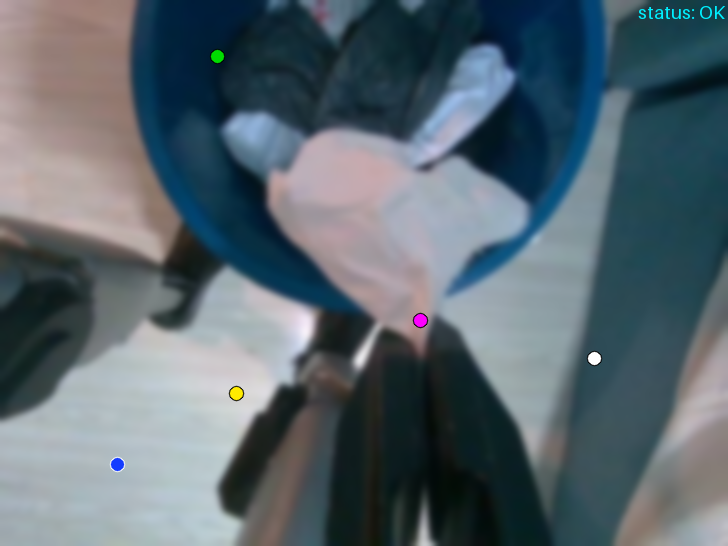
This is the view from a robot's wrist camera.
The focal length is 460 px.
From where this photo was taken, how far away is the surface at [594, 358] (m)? Relative to the camera, the surface at [594, 358] sits at a depth of 0.589 m.
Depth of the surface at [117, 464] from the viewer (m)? The distance from the camera to the surface at [117, 464] is 0.650 m.
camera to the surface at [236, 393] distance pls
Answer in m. Measured from the camera, the surface at [236, 393] is 0.622 m away.
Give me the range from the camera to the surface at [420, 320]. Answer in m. The camera sees the surface at [420, 320] at a depth of 0.091 m.
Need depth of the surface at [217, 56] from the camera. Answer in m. The surface at [217, 56] is at a depth of 0.369 m.
